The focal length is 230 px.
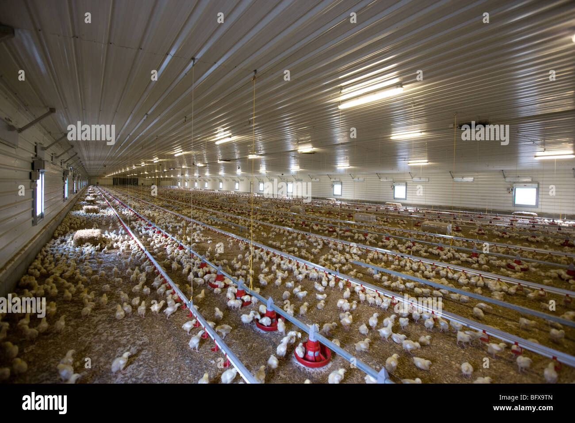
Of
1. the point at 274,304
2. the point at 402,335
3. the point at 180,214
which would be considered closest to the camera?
the point at 402,335

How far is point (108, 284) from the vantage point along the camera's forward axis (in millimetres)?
4844

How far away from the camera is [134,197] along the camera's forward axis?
87.2ft

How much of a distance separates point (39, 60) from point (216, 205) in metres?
16.9

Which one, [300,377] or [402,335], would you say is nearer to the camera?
[300,377]

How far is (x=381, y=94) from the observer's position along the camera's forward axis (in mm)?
5254

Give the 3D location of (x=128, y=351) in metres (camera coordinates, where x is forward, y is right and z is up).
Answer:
(2.78, -1.96, -1.72)

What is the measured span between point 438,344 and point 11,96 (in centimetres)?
977

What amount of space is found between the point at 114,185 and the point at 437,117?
249 feet

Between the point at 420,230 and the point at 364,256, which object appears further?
the point at 420,230

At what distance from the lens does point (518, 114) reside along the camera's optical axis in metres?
6.58

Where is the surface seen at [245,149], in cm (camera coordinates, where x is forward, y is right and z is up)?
(1388, -256, 378)

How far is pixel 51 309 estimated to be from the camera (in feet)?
11.8

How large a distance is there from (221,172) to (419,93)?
2663cm

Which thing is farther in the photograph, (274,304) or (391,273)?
(391,273)

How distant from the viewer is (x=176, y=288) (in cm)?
436

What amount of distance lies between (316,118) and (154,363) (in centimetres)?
747

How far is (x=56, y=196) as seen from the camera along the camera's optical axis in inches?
477

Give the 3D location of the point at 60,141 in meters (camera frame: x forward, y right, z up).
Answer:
(11.33, -11.33, 3.48)

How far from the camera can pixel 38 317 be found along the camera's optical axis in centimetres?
348

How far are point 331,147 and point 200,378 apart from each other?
11775mm

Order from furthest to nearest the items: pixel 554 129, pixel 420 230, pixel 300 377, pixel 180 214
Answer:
pixel 180 214 → pixel 420 230 → pixel 554 129 → pixel 300 377

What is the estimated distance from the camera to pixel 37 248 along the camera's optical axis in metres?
6.58
